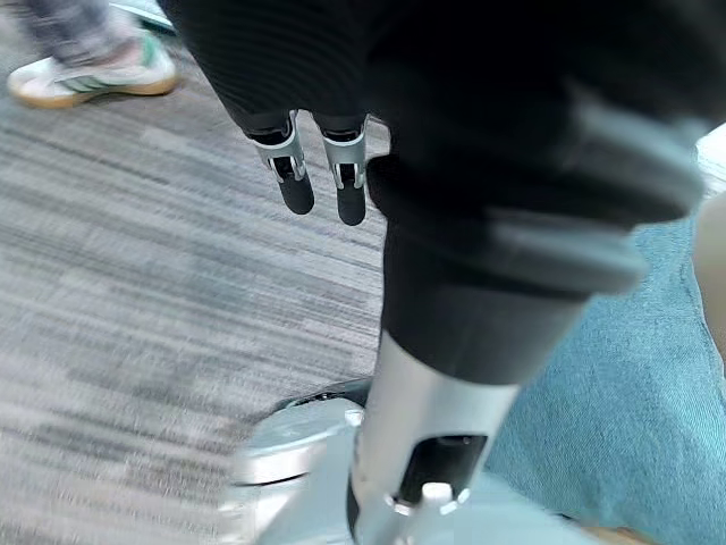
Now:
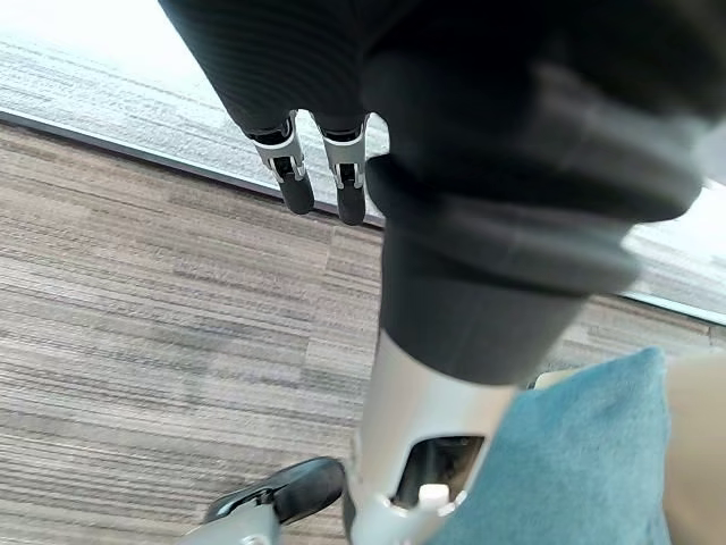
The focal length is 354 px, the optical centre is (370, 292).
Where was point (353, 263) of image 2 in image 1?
hidden
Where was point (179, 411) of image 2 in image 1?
[292, 253]
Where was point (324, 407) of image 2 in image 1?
hidden
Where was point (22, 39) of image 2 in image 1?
out of view
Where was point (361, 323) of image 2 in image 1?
hidden
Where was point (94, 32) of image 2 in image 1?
out of view
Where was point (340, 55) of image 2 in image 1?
on the gripper
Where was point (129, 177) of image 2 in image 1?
hidden
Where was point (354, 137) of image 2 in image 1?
on the gripper
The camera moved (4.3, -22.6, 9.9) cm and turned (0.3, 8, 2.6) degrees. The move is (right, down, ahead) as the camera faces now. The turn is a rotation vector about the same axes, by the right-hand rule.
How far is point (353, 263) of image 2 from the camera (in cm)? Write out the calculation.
In image 1: hidden, so can't triangulate
Estimated depth: about 64.4 cm
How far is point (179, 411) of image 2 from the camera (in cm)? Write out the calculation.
In image 1: (292, 253)
Lens distortion: small
With the camera's turn undone = (292, 253) rotated by (-0.3, -8, -2.6) degrees = (236, 258)
Disparity in y = 258 - 411 = -153 px
Pixels from centre = 258 - 292 = -34 px
Depth = (focal length * move down - pixels from centre * move ahead) / disparity = (354 * (-22.6) - (-34) * 9.9) / (-153) = (-8000.4 - (-336.6)) / (-153) = -7663.8 / (-153) = 50.1 cm
